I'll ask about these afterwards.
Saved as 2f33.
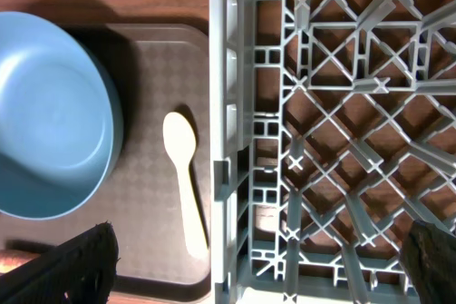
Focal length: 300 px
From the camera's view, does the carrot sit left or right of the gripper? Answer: left
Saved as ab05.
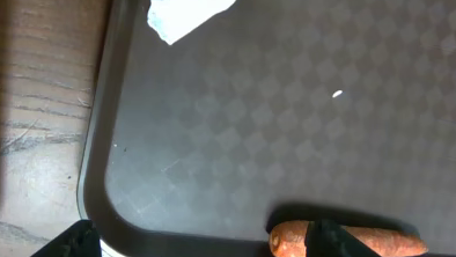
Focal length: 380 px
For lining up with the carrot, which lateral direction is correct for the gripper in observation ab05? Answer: right
